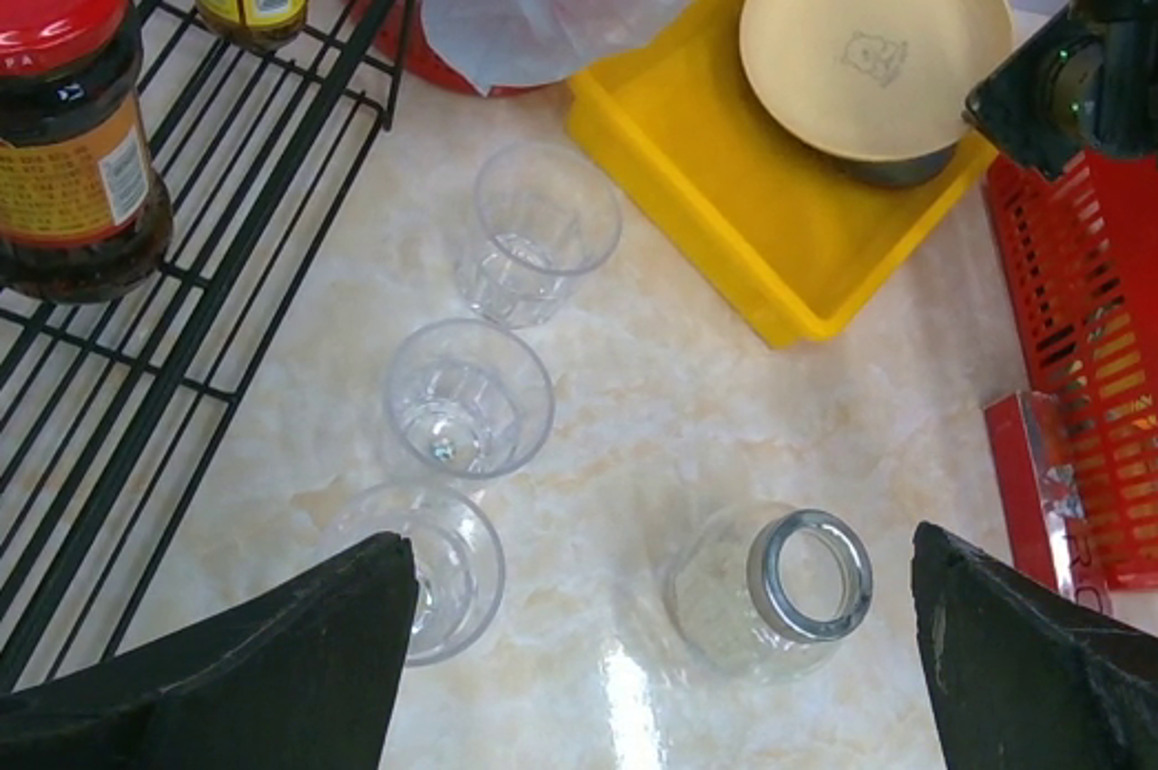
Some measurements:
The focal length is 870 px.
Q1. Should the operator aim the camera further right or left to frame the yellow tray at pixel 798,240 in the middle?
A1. right

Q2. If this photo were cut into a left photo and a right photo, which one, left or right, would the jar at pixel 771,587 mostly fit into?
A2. right

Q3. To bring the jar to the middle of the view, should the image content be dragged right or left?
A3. left

